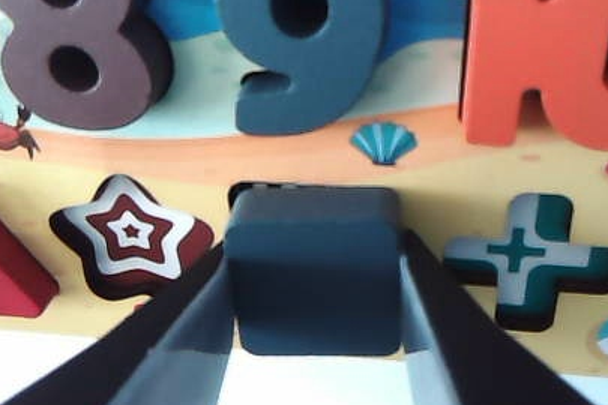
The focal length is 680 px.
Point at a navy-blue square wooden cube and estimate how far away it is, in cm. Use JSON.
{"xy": [313, 254], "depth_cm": 12.0}
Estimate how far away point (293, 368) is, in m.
0.171
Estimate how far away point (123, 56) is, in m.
0.122
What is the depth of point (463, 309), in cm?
9.1
